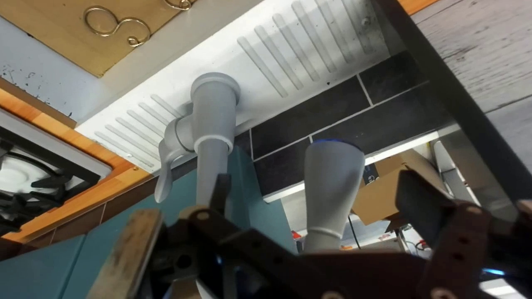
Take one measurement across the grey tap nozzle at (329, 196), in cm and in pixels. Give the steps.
Real size ~ 3.1 cm
Edges: (305, 196), (355, 196)
Size in the image = 355 - 305 = 50 px
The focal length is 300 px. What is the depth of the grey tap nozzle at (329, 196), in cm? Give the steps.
Distance = focal length * real size / size in the image = 300 * 3.1 / 50 = 18.6 cm
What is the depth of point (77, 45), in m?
0.375
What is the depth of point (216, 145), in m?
0.259
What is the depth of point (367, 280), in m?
0.084
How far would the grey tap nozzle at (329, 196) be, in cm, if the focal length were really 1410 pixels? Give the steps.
Distance = focal length * real size / size in the image = 1410 * 3.1 / 50 = 87.4 cm
